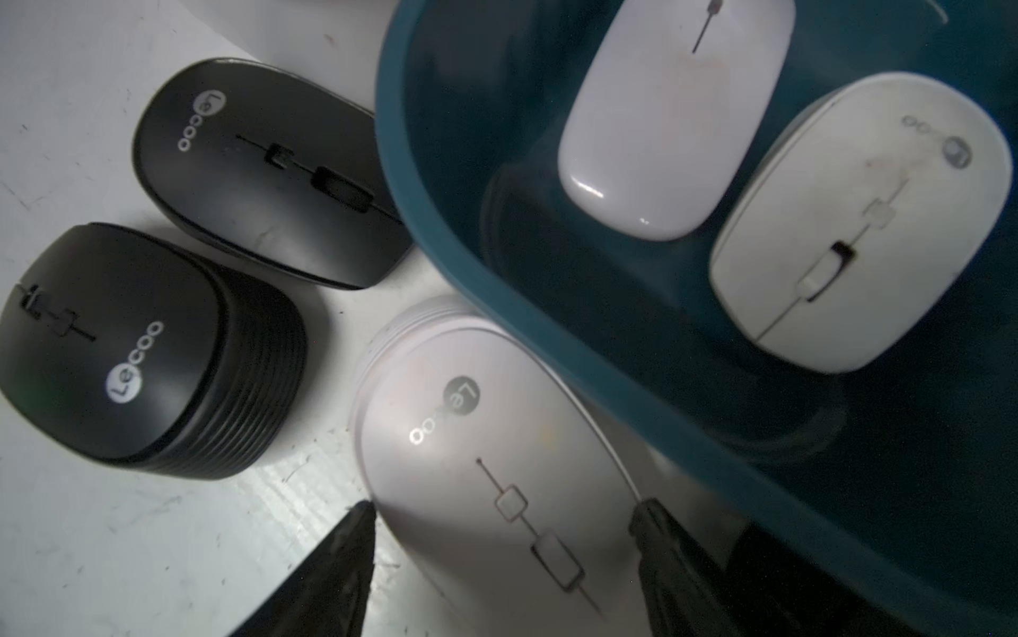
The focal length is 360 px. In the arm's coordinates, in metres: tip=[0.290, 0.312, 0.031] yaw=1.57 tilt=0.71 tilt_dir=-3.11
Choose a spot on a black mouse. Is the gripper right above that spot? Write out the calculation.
Black mouse: at (256, 153)
Where the gripper would land: (507, 518)
Offset right in the image ≈ -0.074 m
Offset up in the image ≈ 0.095 m
Image right, in the arm's axes = (cos(yaw), sin(yaw)) = (cos(1.57), sin(1.57)) = (0.001, 1.000)
Image up, in the arm's axes = (-sin(yaw), cos(yaw)) = (-1.000, 0.001)
Move = offset right * image right + offset up * image up = -0.074 * (0.001, 1.000) + 0.095 * (-1.000, 0.001) = (-0.095, -0.074) m
New position = tip + move = (0.290, 0.312) + (-0.095, -0.074) = (0.195, 0.238) m
Distance to move = sqrt((-0.095)^2 + (-0.074)^2) = 0.120 m
Lined up (within 0.02 m)? 0.120 >= 0.02, so no
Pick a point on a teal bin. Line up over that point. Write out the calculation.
Teal bin: at (871, 461)
Where the gripper would land: (507, 518)
Offset right in the image ≈ 0.104 m
Offset up in the image ≈ 0.014 m
Image right, in the arm's axes = (cos(yaw), sin(yaw)) = (cos(1.57), sin(1.57)) = (0.001, 1.000)
Image up, in the arm's axes = (-sin(yaw), cos(yaw)) = (-1.000, 0.001)
Move = offset right * image right + offset up * image up = 0.104 * (0.001, 1.000) + 0.014 * (-1.000, 0.001) = (-0.014, 0.104) m
New position = tip + move = (0.290, 0.312) + (-0.014, 0.104) = (0.276, 0.416) m
Distance to move = sqrt((-0.014)^2 + 0.104^2) = 0.105 m
Lined up already (within 0.02 m)? 0.105 >= 0.02, so no
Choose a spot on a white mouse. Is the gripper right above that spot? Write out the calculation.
White mouse: at (680, 80)
Where the gripper would land: (507, 518)
Offset right in the image ≈ 0.054 m
Offset up in the image ≈ 0.119 m
Image right, in the arm's axes = (cos(yaw), sin(yaw)) = (cos(1.57), sin(1.57)) = (0.001, 1.000)
Image up, in the arm's axes = (-sin(yaw), cos(yaw)) = (-1.000, 0.001)
Move = offset right * image right + offset up * image up = 0.054 * (0.001, 1.000) + 0.119 * (-1.000, 0.001) = (-0.119, 0.054) m
New position = tip + move = (0.290, 0.312) + (-0.119, 0.054) = (0.171, 0.366) m
Distance to move = sqrt((-0.119)^2 + 0.054^2) = 0.131 m
Lined up (within 0.02 m)? 0.131 >= 0.02, so no
